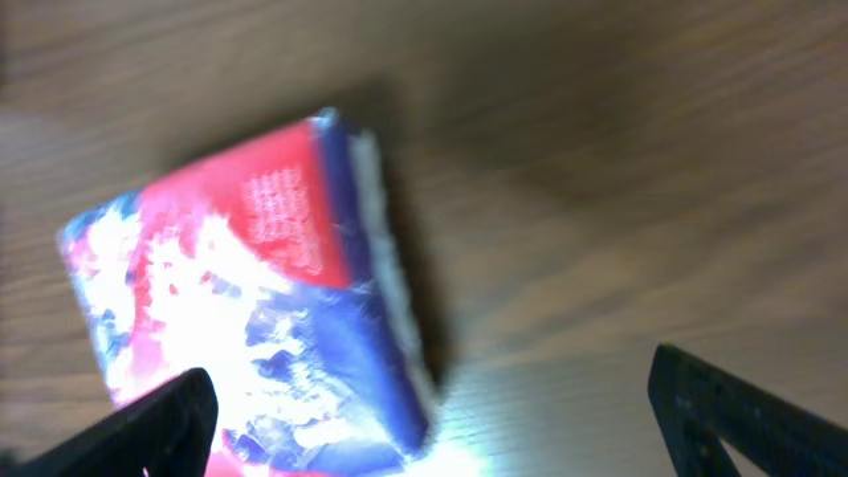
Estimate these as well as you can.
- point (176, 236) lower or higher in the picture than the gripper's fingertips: higher
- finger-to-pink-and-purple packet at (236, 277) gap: 8.7 centimeters
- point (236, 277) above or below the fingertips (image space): above
